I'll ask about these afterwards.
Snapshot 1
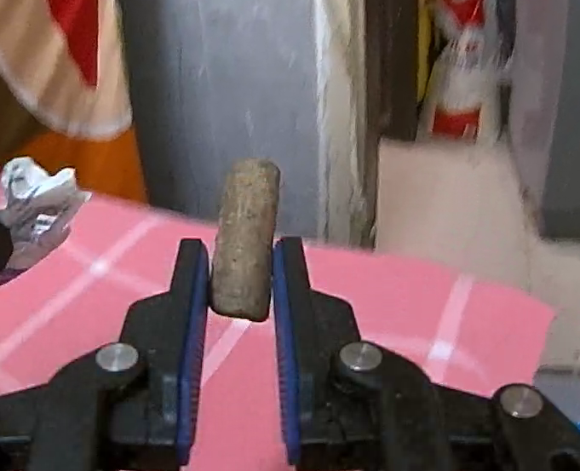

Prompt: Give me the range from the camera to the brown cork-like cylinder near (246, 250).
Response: 11.7 centimetres

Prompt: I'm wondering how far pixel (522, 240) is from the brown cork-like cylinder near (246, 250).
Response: 110.9 centimetres

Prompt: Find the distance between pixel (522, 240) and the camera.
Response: 109.2 centimetres

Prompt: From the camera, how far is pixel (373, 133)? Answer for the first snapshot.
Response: 77.0 centimetres

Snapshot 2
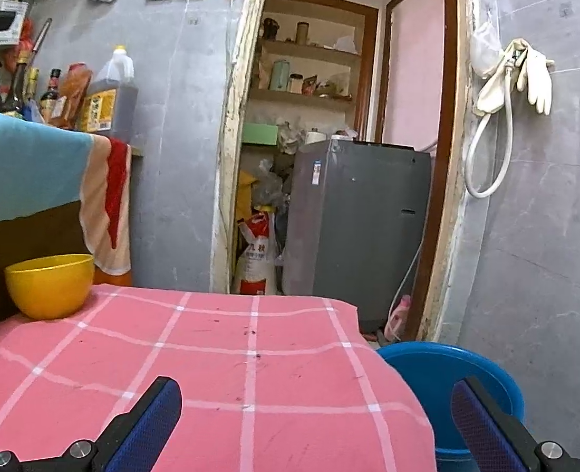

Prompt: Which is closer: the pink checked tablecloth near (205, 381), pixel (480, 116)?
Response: the pink checked tablecloth near (205, 381)

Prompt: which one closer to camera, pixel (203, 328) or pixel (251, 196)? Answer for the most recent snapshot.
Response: pixel (203, 328)

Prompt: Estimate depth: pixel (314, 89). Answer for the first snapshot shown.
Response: 65.8 centimetres

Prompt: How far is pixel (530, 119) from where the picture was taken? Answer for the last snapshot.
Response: 72.7 centimetres

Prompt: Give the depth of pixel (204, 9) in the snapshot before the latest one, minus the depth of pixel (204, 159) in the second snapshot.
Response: -16.2 centimetres

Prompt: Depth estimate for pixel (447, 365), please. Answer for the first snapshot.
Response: 22.3 centimetres

